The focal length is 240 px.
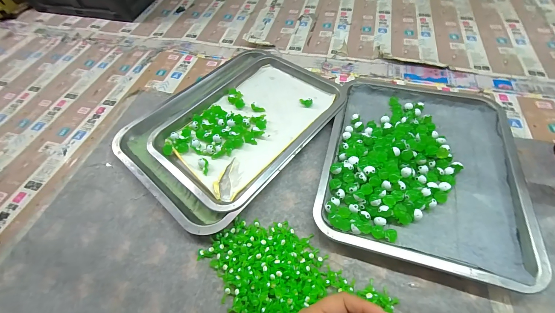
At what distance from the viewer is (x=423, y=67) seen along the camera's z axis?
500 mm

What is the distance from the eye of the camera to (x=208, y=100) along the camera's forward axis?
47.3 centimetres

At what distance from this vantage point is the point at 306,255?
0.306m

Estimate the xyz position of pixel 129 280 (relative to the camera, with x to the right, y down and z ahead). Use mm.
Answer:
(-183, 153, 302)

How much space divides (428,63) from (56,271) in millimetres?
702

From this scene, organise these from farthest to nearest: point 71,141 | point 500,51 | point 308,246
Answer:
point 500,51 → point 71,141 → point 308,246

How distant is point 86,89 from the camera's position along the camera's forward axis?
1.696ft

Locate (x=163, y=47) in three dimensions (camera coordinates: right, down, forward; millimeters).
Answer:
(-271, -259, 583)

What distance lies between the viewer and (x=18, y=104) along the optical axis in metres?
0.498

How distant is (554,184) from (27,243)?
73.3 centimetres

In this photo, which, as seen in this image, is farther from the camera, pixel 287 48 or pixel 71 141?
pixel 287 48

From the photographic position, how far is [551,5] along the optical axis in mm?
598

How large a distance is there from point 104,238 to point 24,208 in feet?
0.491

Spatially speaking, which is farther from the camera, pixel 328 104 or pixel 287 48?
pixel 287 48

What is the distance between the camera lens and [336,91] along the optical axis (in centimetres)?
43.8

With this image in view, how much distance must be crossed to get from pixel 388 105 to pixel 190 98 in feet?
1.217

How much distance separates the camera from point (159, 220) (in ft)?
1.131

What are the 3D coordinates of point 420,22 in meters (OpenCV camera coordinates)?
(0.346, -0.324, 0.592)

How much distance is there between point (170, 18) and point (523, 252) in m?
0.844

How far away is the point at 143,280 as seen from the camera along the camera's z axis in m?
0.302

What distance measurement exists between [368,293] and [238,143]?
0.272 meters

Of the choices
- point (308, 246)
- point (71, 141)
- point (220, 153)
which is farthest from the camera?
point (71, 141)

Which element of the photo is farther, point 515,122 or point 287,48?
point 287,48
